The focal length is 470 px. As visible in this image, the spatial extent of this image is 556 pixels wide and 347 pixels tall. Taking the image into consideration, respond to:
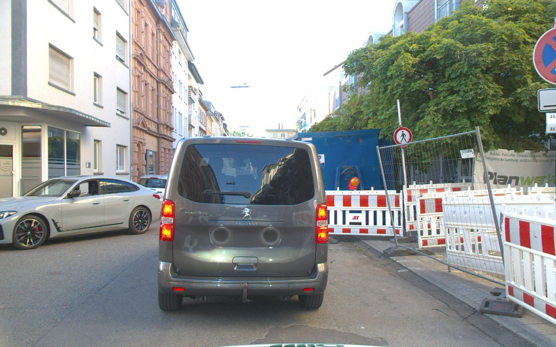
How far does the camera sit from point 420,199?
882 cm

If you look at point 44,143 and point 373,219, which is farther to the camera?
point 44,143

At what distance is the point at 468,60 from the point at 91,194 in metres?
8.63

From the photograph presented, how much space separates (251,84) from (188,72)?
20501mm

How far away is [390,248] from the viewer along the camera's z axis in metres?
9.02

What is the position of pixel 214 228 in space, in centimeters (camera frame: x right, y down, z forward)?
(-68, 55, 470)

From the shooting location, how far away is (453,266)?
280 inches

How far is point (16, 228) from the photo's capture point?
30.0 feet

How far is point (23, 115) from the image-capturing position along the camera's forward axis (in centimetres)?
1403

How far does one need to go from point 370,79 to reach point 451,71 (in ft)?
11.5

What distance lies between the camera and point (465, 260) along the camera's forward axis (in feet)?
22.4

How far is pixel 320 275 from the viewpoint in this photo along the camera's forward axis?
4.79 m

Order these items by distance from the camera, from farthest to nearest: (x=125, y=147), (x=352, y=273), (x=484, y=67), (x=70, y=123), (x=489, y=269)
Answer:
(x=125, y=147) > (x=70, y=123) > (x=484, y=67) > (x=352, y=273) > (x=489, y=269)

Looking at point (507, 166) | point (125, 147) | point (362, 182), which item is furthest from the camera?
point (125, 147)

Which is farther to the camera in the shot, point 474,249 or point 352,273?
point 352,273

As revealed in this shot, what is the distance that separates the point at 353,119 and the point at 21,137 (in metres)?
12.2

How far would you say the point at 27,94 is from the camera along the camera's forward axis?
46.8 ft

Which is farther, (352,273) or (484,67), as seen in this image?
(484,67)

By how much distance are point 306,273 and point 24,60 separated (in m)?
13.0

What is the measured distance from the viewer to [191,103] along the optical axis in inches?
2135

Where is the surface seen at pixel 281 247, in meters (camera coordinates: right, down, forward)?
(-0.01, 0.75, 4.80)

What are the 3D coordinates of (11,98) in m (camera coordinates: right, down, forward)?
(-8.08, -2.05, 13.93)

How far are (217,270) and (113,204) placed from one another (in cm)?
726
